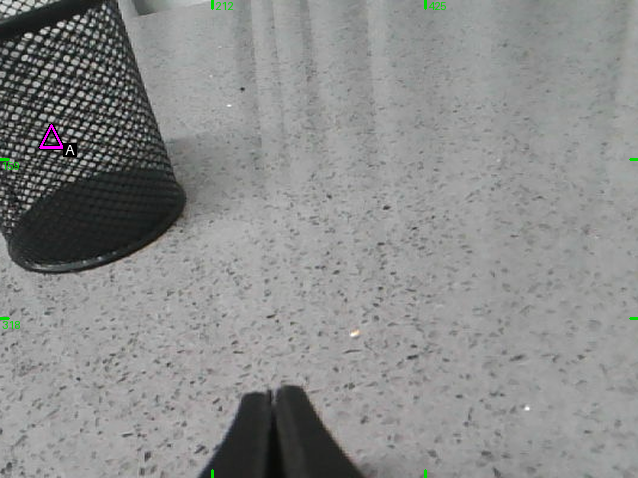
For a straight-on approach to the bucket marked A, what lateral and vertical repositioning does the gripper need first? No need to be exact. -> 8 cm left; 4 cm up
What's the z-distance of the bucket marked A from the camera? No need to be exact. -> Approximately 22 cm
